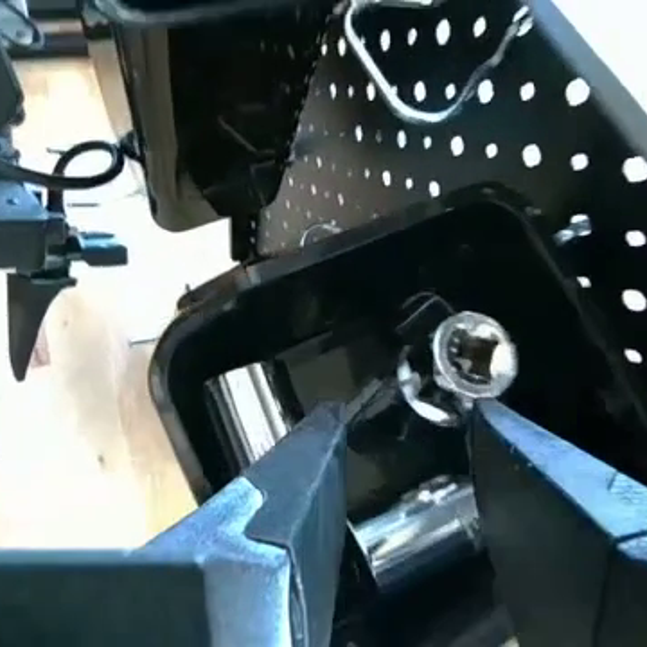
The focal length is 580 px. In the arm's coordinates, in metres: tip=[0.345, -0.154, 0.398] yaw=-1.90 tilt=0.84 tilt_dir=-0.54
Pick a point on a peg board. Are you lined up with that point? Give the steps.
Peg board: at (635, 198)
Where the gripper would land if lowered vertically: (254, 567)
Offset right in the image ≈ 0.054 m
Offset up in the image ≈ 0.056 m
Image right, in the arm's axes = (cos(yaw), sin(yaw)) = (cos(-1.90), sin(-1.90)) = (-0.323, -0.946)
Image up, in the arm's axes = (-sin(yaw), cos(yaw)) = (0.946, -0.323)
Move = offset right * image right + offset up * image up = 0.054 * (-0.323, -0.946) + 0.056 * (0.946, -0.323) = (0.036, -0.069) m
New position = tip + move = (0.345, -0.154) + (0.036, -0.069) = (0.381, -0.223) m
Length of the move = sqrt(0.036^2 + (-0.069)^2) = 0.078 m
Lined up (within 0.02 m)? 0.078 >= 0.02, so no
